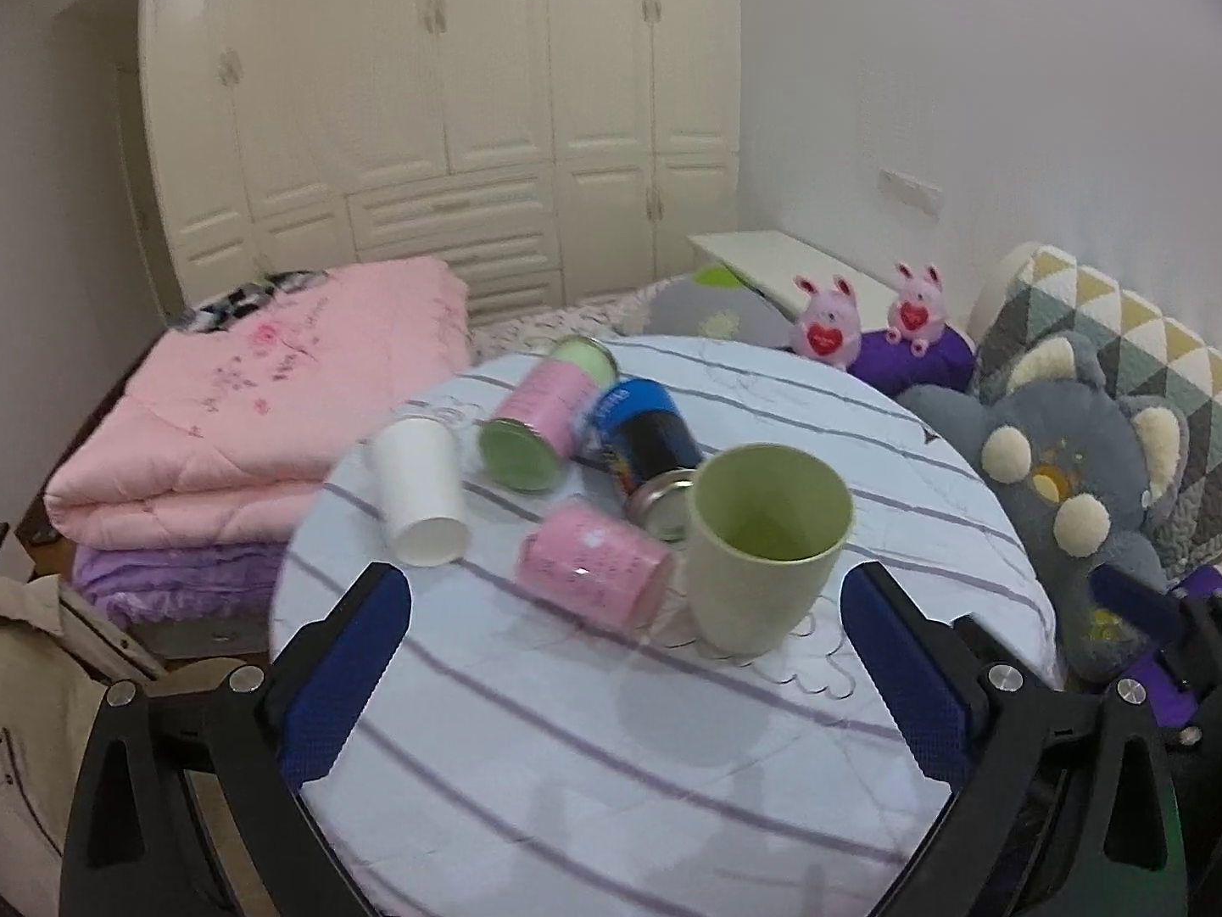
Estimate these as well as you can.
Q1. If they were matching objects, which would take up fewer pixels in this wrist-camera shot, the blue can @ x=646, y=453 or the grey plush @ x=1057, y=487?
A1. the grey plush

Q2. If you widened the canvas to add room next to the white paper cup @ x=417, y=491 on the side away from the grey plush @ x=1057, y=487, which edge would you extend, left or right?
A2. left

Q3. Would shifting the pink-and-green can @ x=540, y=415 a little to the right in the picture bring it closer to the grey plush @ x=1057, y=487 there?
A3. yes

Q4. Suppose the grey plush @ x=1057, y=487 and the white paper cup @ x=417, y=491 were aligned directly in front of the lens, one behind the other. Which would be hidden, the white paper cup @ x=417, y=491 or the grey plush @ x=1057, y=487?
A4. the grey plush

